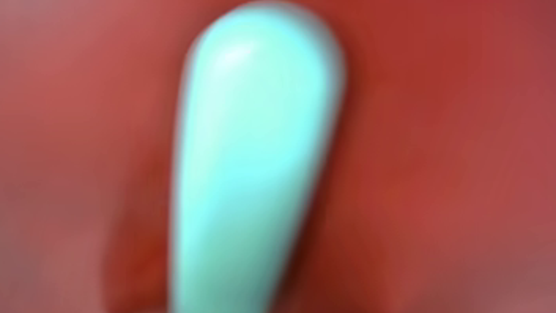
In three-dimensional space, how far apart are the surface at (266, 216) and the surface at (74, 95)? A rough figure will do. 0.04 m.
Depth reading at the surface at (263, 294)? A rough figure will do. 0.10 m.
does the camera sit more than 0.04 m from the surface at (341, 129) Yes.
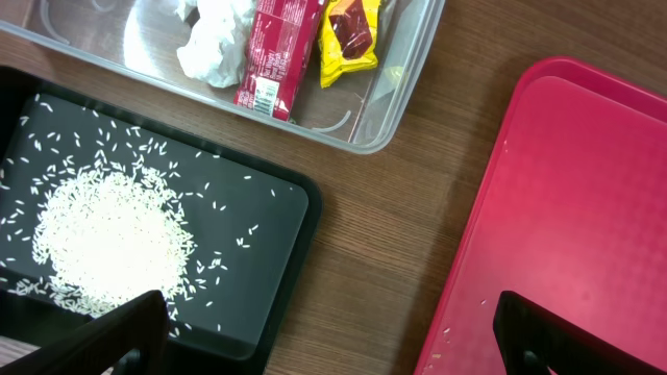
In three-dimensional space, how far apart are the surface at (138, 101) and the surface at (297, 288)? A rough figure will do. 0.21 m.
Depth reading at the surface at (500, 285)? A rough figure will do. 0.32 m.
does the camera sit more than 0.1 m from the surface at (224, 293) Yes.
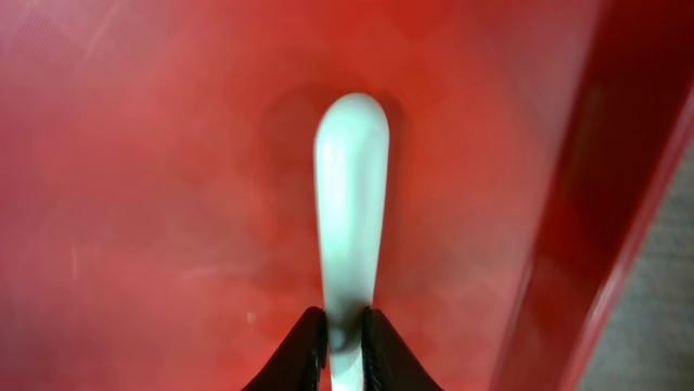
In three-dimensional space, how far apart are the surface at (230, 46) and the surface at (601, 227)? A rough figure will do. 0.10 m.
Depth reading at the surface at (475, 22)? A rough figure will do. 0.07 m.
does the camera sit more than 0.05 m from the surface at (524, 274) Yes.
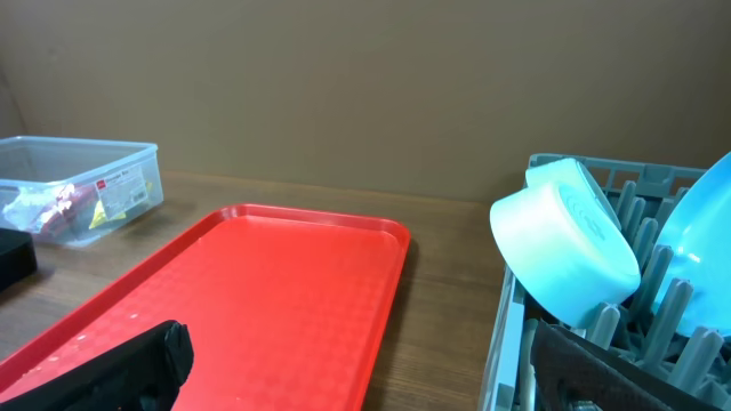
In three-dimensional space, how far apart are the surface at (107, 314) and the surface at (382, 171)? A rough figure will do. 0.43 m.
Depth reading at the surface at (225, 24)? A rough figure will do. 0.60 m.
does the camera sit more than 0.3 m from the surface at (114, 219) Yes.
